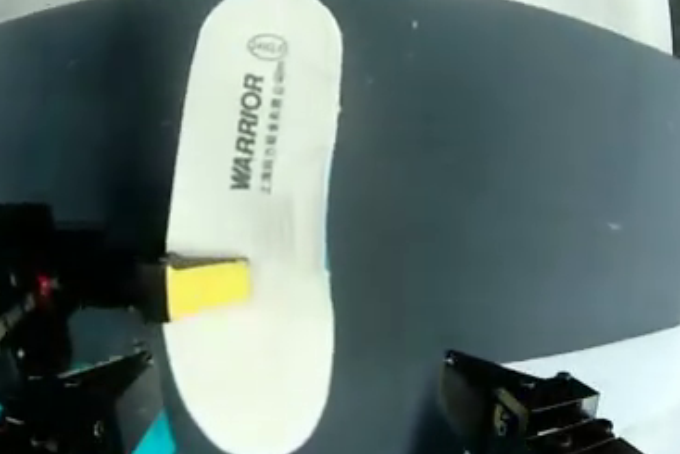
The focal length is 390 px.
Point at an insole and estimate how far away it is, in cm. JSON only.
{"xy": [252, 362], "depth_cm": 18.7}
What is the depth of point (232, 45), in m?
0.155
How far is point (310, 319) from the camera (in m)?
0.182
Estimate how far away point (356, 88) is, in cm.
29.8
